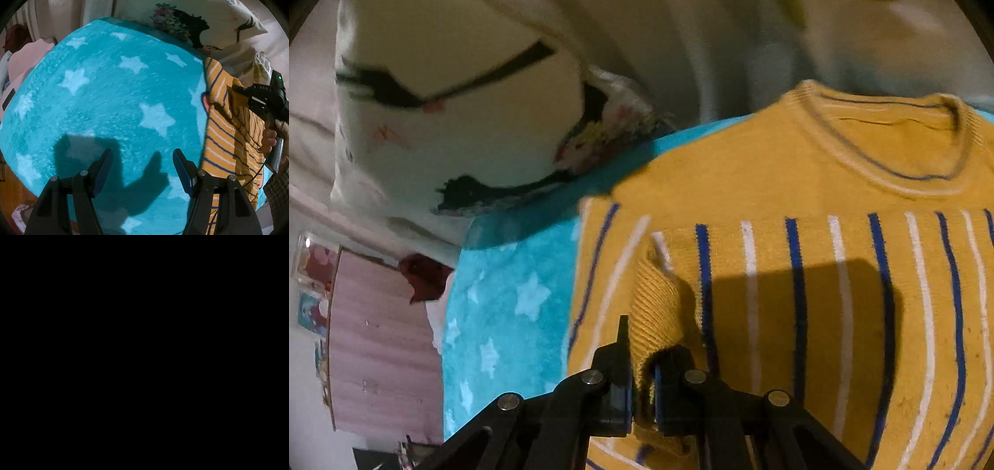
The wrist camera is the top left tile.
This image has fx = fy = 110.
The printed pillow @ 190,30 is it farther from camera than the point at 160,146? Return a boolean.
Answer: True
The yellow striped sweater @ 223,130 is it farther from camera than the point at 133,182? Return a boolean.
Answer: True
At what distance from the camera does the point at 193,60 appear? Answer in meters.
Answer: 0.257 meters
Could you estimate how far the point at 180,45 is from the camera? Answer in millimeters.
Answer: 267 millimeters
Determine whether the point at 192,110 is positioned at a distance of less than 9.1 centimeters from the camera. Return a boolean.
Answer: False
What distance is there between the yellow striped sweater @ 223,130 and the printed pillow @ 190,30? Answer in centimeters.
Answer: 25.7 centimeters
